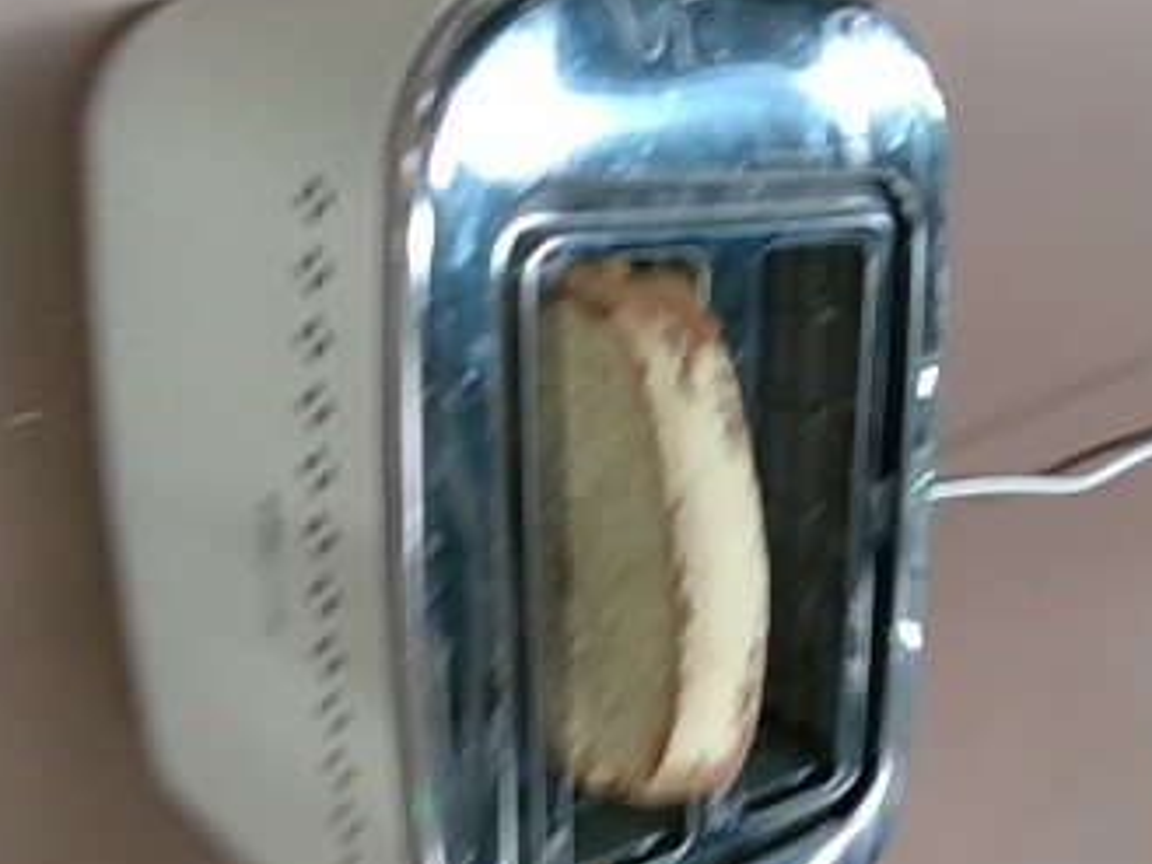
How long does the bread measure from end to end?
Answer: 0.101 m.
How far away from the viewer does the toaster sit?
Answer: 0.244 m.
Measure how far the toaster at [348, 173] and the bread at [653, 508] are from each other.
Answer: 0.082 m.
